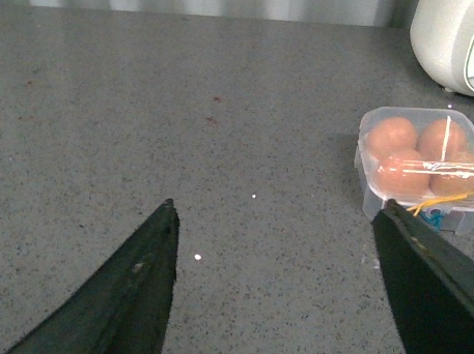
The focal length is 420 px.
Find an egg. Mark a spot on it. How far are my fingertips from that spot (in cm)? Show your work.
Where the fingertips would meet: at (273, 214), depth: about 10.2 cm
Egg: at (395, 134), depth: about 35.4 cm
Forward = object depth - fingertip depth = 35.4 - 10.2 = 25.2 cm
Right of the fingertips: about 12.7 cm
Down from the fingertips: about -1.6 cm
Distance = sqrt(forward^2 + right^2 + down^2) = sqrt(25.2^2 + 12.7^2 + (-1.6)^2) = 28.3 cm
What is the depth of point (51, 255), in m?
0.312
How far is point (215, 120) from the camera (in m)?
0.470
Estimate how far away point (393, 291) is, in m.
0.089
